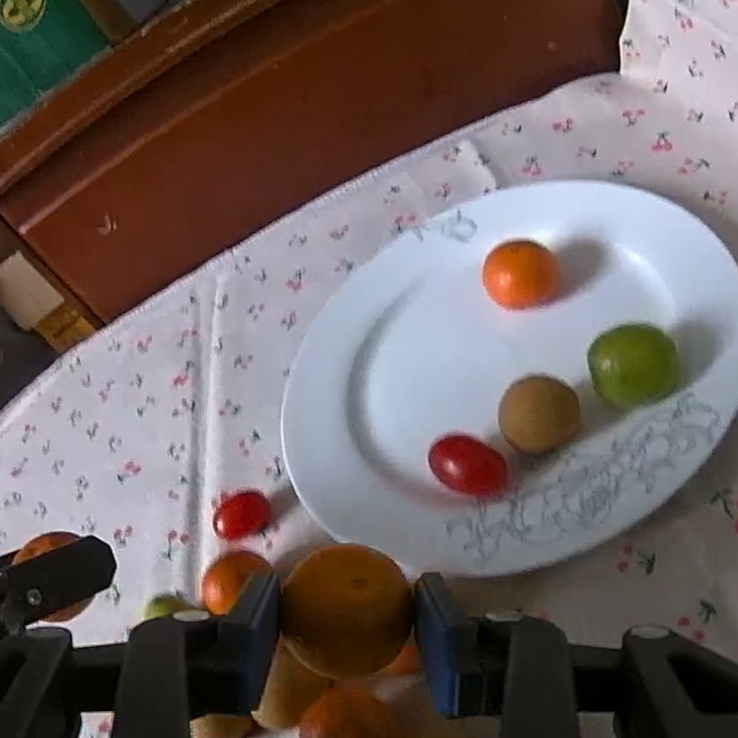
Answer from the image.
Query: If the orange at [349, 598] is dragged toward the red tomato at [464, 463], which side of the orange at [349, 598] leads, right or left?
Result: right
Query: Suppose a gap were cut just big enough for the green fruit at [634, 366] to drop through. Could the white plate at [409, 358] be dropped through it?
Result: no
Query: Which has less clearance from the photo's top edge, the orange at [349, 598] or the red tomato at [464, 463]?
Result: the red tomato
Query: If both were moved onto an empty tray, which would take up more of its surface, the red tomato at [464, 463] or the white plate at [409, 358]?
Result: the white plate
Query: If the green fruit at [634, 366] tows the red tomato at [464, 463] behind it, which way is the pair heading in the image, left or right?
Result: right
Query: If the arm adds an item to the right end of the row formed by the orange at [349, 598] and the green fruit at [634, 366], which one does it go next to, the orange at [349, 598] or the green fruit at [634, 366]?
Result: the green fruit
